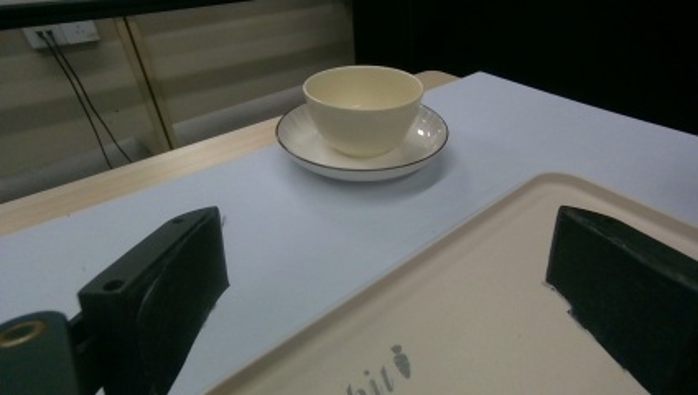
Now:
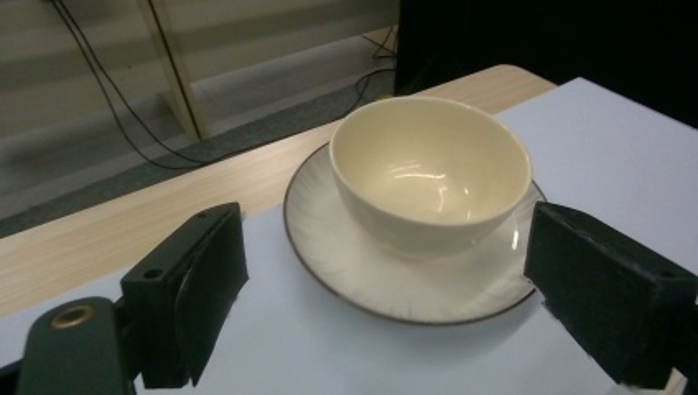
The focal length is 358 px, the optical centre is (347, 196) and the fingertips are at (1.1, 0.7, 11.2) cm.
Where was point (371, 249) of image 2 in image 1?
[336, 157]
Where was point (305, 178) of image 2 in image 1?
[288, 122]
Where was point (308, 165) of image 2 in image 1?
[289, 115]
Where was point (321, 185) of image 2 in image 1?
[299, 128]
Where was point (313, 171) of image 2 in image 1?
[293, 120]
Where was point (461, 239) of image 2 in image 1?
[395, 127]
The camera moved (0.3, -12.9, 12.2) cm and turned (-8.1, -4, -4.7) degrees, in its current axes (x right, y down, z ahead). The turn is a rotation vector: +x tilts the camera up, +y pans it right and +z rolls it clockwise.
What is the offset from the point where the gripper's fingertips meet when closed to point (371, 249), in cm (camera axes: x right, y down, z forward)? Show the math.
In image 1: (336, 157)
Lens distortion: small
Corrected for the turn = (336, 157) rotated by (8.1, 4, 4.7) degrees = (366, 105)
Parallax in y = 105 - 249 = -144 px
Pixels from centre = 105 - 196 = -91 px
Depth = (focal length * move down - pixels from centre * move ahead) / parallax = (358 * (-12.9) - (-91) * 12.2) / (-144) = (-4618.2 - (-1110.2)) / (-144) = -3508 / (-144) = 24.4 cm
Right of the camera = (x - centre x) * depth / focal length = (371 - 347) * 24.4 / 358 = 1.6 cm
Down from the camera = (y - centre y) * depth / focal length = (249 - 196) * 24.4 / 358 = 3.6 cm
From the fingertips = (right, down, depth) - fingertips = (1.6, 3.6, 24.4) - (1.1, 0.7, 11.2) = (0.5, 2.9, 13.2) cm
Would the fingertips close on that exact spot? no
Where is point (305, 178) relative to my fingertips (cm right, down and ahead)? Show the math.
In image 1: (288, 122)
Lens distortion: small
Corrected for the turn = (288, 122) rotated by (8.1, 4, 4.7) degrees = (320, 64)
Parallax in y = 64 - 178 = -114 px
Pixels from centre = 64 - 196 = -132 px
Depth = (focal length * move down - pixels from centre * move ahead) / parallax = (358 * (-12.9) - (-132) * 12.2) / (-114) = (-4618.2 - (-1610.4)) / (-114) = -3007.8 / (-114) = 26.4 cm
Right of the camera = (x - centre x) * depth / focal length = (305 - 347) * 26.4 / 358 = -3.1 cm
Down from the camera = (y - centre y) * depth / focal length = (178 - 196) * 26.4 / 358 = -1.3 cm
From the fingertips = (right, down, depth) - fingertips = (-3.1, -1.3, 26.4) - (1.1, 0.7, 11.2) = (-4.2, -2.0, 15.2) cm
Would the fingertips close on that exact spot? no
